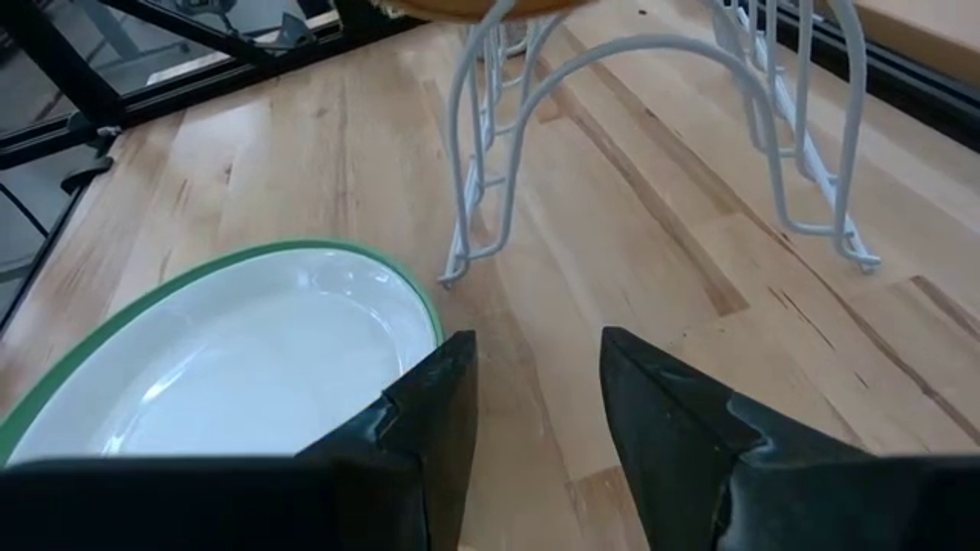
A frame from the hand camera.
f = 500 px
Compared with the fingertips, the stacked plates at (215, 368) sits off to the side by 178 mm to the left.
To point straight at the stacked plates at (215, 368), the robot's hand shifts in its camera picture down.
